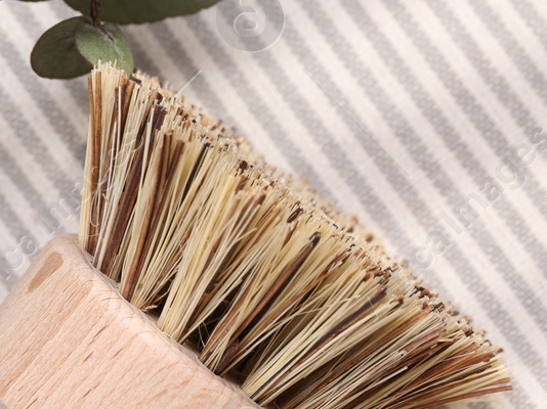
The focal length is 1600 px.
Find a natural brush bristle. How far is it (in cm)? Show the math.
Location: (264, 270)
Edge pixels: (87, 139), (442, 405)
Size in pixels = sqrt((442 - 87)**2 + (405 - 139)**2) = 444 px
Actual size ~ 5.5 cm
Depth = focal length * actual size / size in pixels = 1600 * 5.5 / 444 = 19.8 cm
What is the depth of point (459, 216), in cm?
23.8
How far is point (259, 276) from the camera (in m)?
0.195
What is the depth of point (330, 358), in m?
0.201
